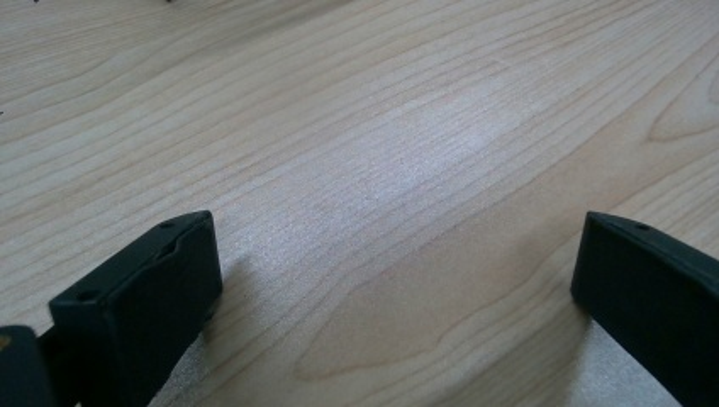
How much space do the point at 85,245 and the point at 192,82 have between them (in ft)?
0.208

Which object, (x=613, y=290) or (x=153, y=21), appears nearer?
(x=613, y=290)

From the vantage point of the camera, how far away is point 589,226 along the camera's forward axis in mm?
81

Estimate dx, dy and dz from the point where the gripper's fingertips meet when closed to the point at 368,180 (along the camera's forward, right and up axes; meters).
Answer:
(0.000, -0.007, 0.013)

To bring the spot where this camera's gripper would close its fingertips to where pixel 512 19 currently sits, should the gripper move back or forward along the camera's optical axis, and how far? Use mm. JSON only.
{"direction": "forward", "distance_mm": 33}

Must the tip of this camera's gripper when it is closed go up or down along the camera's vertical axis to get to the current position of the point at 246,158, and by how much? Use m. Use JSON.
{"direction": "up", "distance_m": 0.021}

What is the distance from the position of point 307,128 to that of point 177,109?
45 millimetres

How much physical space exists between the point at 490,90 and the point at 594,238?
6.9 centimetres

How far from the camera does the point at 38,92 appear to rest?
126 mm

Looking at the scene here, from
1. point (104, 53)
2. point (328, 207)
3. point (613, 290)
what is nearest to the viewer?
point (613, 290)

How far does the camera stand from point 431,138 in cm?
12.0

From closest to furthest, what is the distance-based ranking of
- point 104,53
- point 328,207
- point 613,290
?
point 613,290, point 328,207, point 104,53

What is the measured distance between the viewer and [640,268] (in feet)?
0.225

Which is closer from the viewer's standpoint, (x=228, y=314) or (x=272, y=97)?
(x=228, y=314)

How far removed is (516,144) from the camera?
119 millimetres

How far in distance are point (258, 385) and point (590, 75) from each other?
14.9 cm

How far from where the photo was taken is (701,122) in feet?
0.407

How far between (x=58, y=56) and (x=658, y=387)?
212 mm

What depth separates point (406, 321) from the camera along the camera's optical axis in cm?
9.4

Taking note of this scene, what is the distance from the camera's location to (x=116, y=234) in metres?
0.104

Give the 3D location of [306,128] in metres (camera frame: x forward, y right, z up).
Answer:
(0.121, -0.017, 0.025)

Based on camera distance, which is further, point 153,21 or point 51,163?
point 153,21

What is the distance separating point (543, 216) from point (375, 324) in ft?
0.193

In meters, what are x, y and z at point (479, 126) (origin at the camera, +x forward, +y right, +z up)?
(0.122, 0.040, 0.025)

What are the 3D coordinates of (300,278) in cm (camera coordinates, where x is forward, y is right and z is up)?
(9.9, -1.5, -2.0)

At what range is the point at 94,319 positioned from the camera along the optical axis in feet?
0.175

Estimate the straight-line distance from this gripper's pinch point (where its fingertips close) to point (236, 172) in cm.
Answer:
5.1
